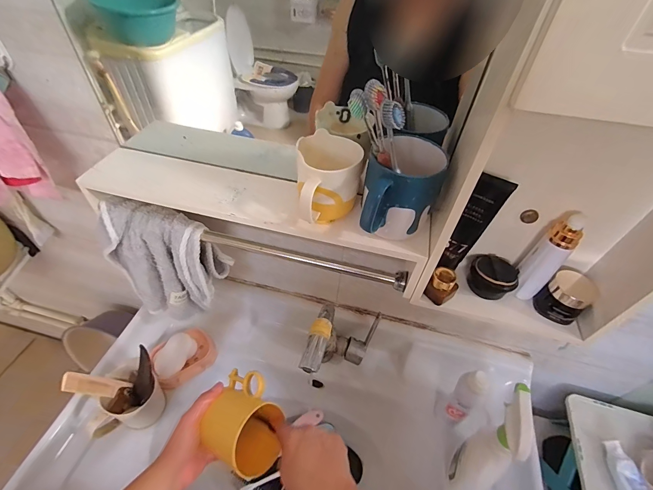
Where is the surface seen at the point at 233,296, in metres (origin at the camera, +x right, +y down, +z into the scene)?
(-0.210, 0.115, 0.728)

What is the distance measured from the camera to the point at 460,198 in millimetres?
324

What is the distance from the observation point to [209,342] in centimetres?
69.6

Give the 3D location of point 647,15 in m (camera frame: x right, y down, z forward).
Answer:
(0.187, -0.133, 0.188)

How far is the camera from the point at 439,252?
381 millimetres

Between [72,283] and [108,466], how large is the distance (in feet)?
3.223

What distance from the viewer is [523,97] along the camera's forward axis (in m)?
0.233

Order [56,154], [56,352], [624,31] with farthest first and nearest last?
[56,352] > [56,154] > [624,31]

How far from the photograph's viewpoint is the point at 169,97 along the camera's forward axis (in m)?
1.814

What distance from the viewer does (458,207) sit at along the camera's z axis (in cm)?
33.0

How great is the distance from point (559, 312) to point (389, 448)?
0.420 m

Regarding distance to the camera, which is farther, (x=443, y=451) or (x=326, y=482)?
(x=443, y=451)

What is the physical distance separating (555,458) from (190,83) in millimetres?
2207

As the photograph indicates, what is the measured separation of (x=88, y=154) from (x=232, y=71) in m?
2.303

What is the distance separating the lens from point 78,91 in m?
0.477

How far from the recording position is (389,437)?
0.651 m

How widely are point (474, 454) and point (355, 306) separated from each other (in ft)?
1.033

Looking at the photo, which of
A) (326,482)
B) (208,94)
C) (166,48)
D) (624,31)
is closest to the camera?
(624,31)

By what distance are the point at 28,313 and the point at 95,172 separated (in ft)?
3.983

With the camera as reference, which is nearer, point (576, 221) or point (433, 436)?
point (576, 221)

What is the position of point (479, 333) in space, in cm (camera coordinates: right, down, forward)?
(29.7, 17.2, 62.4)

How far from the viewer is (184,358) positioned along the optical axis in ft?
2.179

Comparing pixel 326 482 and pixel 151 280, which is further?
pixel 151 280
